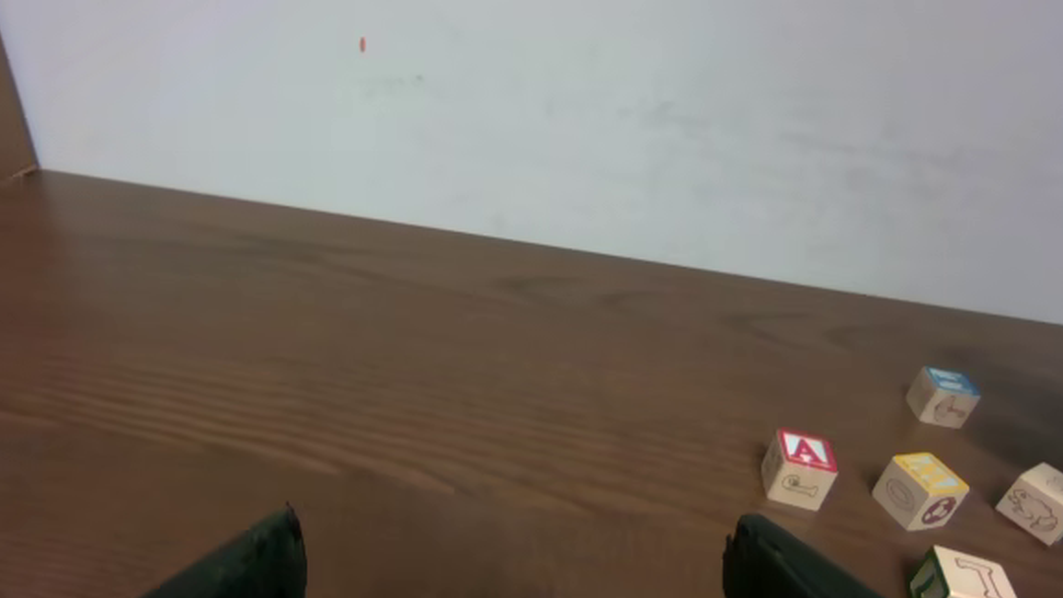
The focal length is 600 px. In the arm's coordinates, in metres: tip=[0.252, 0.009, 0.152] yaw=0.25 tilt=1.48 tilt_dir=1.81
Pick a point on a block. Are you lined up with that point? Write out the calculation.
Block: pixel (920, 490)
Where the gripper would land if lowered vertically: below the image
Error right in the image ≈ 0.239 m
Error up in the image ≈ 0.168 m
Image right, in the arm's axes = (cos(yaw), sin(yaw)) = (cos(0.25), sin(0.25)) = (0.969, 0.247)
Image up, in the arm's axes = (-sin(yaw), cos(yaw)) = (-0.247, 0.969)
Move = error right × image right + error up × image up = 0.239 × (0.969, 0.247) + 0.168 × (-0.247, 0.969) = (0.190, 0.222) m
Goal = tip + move = (0.252, 0.009) + (0.190, 0.222) = (0.442, 0.231) m
Distance to move = √(0.190² + 0.222²) = 0.292 m
Lined up (within 0.02 m)? 0.292 ≥ 0.02, so no
